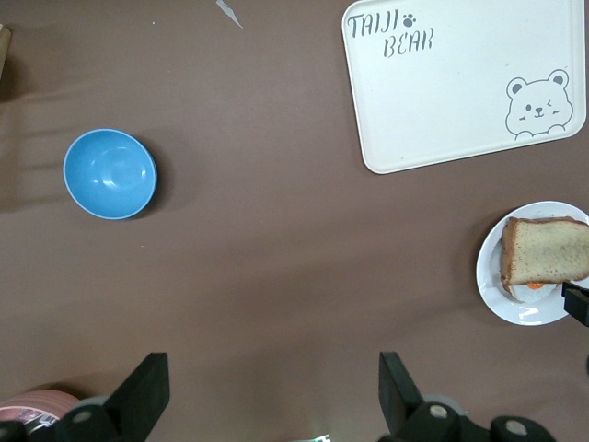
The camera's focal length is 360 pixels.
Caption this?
A robot gripper's view of a brown table with a sandwich, a bowl and a bear-print tray.

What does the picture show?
Black gripper parts are seen over a brown tabletop holding a blue bowl, a white tray with a bear drawing, a sandwich on a white plate and a partly visible pink container.

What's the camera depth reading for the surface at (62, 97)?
It's 55.5cm away.

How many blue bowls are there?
Just one

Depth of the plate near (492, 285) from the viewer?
The plate near (492, 285) sits about 62.6cm away.

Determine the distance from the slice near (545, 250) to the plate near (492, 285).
Around 10.2cm.

